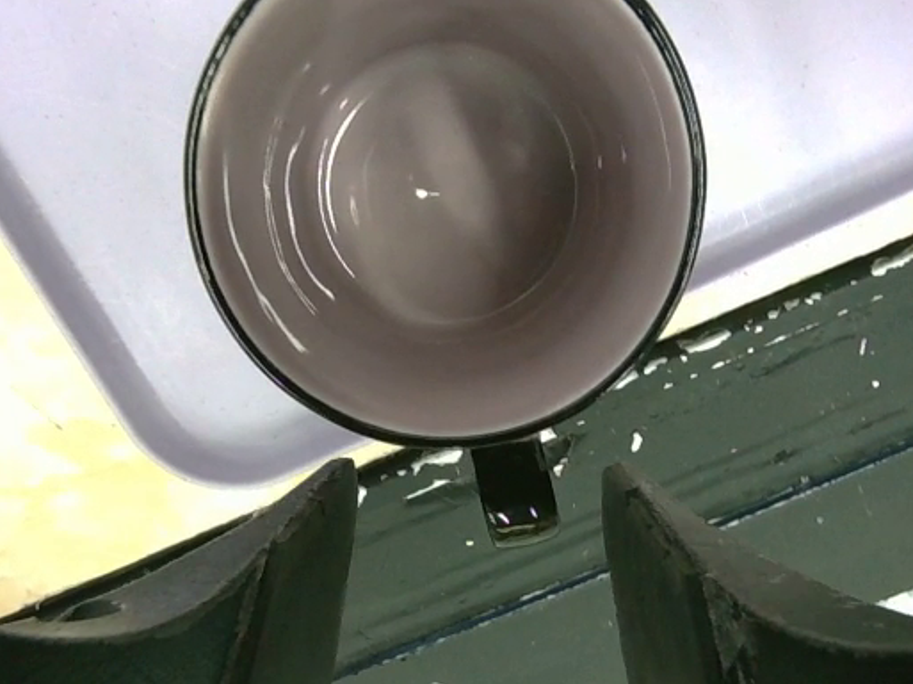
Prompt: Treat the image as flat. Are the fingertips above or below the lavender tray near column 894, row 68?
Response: below

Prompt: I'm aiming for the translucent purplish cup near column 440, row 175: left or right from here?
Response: left

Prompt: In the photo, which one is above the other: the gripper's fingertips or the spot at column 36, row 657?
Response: the gripper's fingertips

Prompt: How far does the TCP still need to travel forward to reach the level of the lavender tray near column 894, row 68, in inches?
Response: 4.6 inches

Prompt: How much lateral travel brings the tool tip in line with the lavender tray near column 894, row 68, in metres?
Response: 0.118 metres to the right

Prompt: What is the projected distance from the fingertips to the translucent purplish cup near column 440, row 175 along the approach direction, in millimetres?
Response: 87 millimetres

